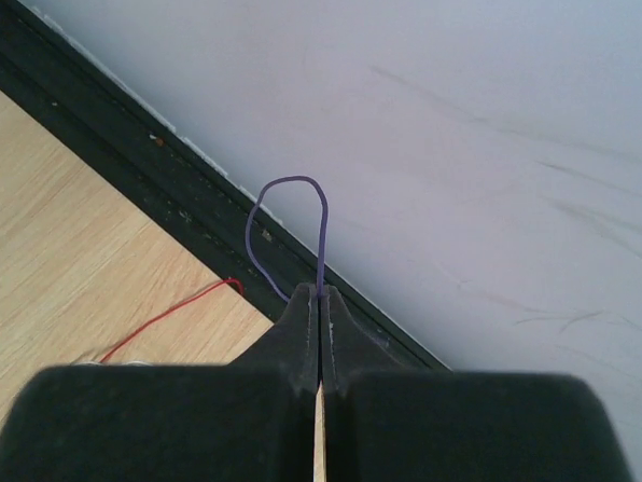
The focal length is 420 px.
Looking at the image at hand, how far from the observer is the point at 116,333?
32.5cm

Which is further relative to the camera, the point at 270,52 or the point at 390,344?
the point at 390,344

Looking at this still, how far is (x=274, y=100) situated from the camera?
0.214 meters

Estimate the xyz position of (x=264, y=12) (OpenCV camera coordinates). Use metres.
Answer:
(-0.021, -0.086, 0.159)

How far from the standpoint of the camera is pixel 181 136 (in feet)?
1.292

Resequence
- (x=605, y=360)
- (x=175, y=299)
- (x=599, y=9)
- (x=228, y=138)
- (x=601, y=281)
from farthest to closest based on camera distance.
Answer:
(x=175, y=299) > (x=228, y=138) > (x=605, y=360) > (x=601, y=281) > (x=599, y=9)

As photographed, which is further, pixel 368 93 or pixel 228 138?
pixel 228 138

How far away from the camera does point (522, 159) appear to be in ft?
0.435

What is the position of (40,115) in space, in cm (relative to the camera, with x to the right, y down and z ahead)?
(-22.4, -10.0, 34.1)

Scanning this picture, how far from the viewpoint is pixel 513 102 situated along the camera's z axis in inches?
4.65

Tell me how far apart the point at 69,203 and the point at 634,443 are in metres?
0.440

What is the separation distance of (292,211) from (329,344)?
0.274m

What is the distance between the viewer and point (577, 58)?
0.318ft

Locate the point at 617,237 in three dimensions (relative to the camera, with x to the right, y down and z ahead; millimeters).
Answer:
(96, -1, 133)

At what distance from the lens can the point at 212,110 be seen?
28.7cm

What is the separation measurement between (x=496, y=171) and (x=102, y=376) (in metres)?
0.141

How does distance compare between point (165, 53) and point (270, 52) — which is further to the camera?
point (165, 53)

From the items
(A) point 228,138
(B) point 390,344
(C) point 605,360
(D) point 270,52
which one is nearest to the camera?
(D) point 270,52

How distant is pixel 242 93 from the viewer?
0.232 metres

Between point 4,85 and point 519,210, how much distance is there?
38.7 cm

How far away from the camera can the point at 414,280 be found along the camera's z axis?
0.965 ft

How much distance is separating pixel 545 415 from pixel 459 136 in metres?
0.126

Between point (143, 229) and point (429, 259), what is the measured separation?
0.739ft
